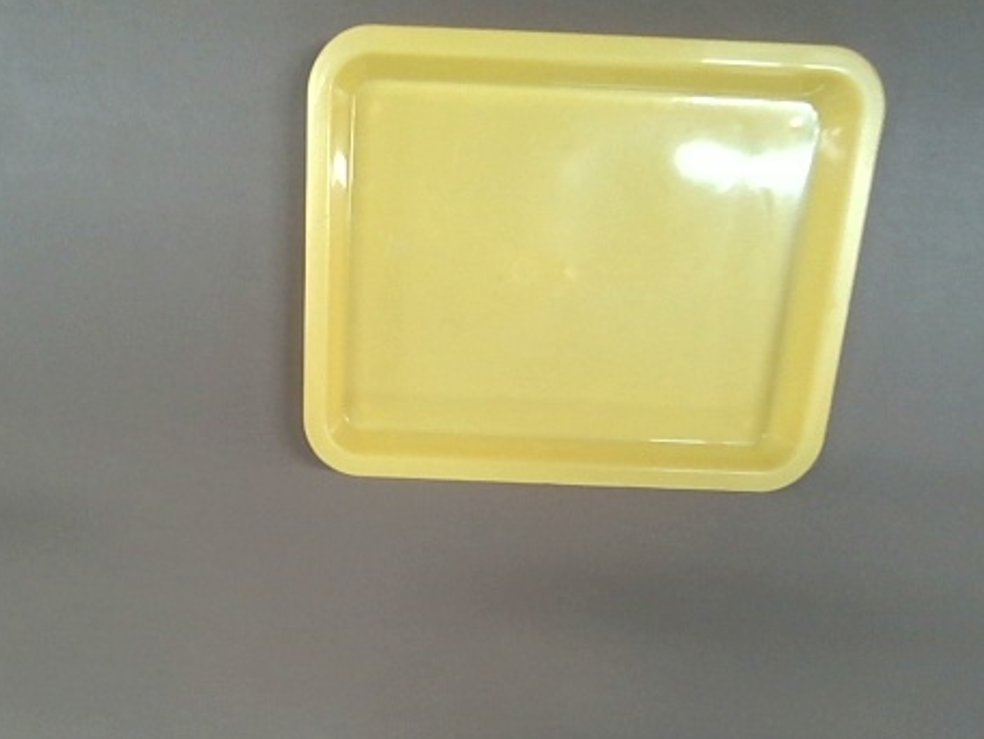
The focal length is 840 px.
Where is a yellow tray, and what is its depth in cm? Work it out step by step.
Location: (582, 244)
Opposite edges: (306, 247), (852, 271)
Size in the image = √((852 − 306)² + (271 − 247)²) = 547 px
Physical size ≈ 33.5 cm
Distance from the camera = focal length × physical size ÷ size in the image = 840 × 33.5 ÷ 547 = 51.4 cm
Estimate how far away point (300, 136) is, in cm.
51.1
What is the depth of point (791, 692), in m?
0.61
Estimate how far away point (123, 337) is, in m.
0.55
